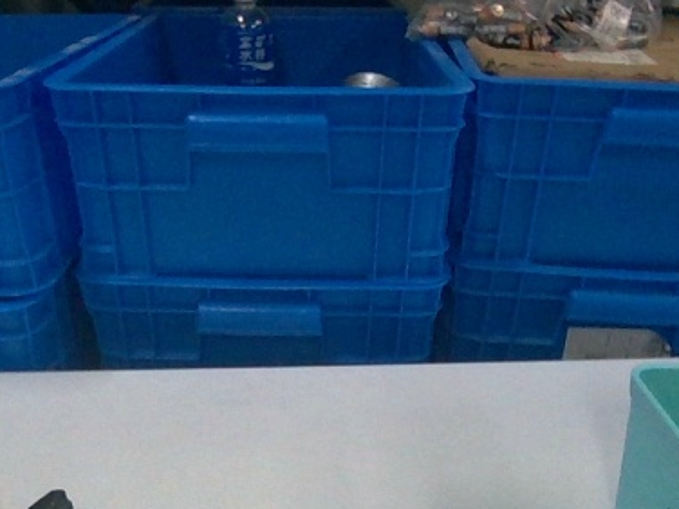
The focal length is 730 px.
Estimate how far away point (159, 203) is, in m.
0.579
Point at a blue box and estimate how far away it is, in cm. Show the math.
Position in the image: (306, 177)
Opposite edges: (69, 146), (454, 146)
Span in the image = 454 - 69 = 385 px
Physical span ~ 29.2 cm
Depth = focal length * physical span / span in the image = 730 * 29.2 / 385 = 55.4 cm
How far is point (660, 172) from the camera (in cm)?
59.4
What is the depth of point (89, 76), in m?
0.602
